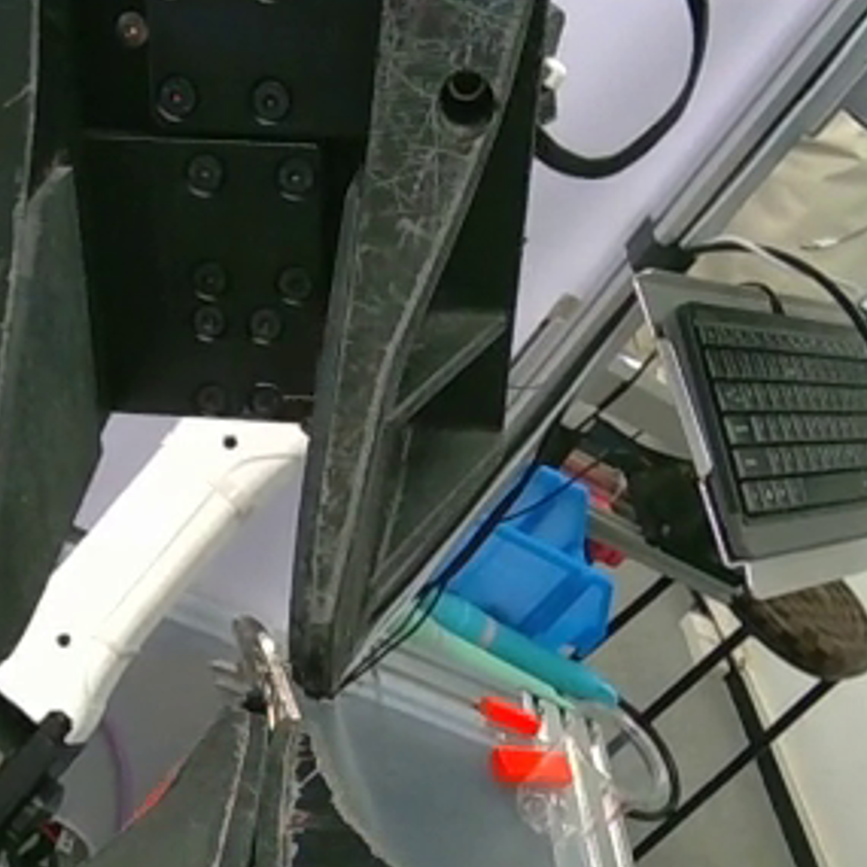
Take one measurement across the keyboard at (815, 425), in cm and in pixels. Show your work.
Actual span ≈ 14.3 cm
Edges: (790, 318), (842, 540)
Span in the image = sqrt((842 - 790)^2 + (540 - 318)^2) = 228 px
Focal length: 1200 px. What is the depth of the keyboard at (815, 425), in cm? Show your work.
Distance from the camera = focal length * actual span / span in the image = 1200 * 14.3 / 228 = 75.3 cm
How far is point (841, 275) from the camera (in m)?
0.68
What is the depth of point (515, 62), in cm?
15.4
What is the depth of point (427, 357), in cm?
18.1
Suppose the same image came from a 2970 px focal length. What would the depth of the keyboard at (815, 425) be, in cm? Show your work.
Distance from the camera = focal length * actual span / span in the image = 2970 * 14.3 / 228 = 186.3 cm
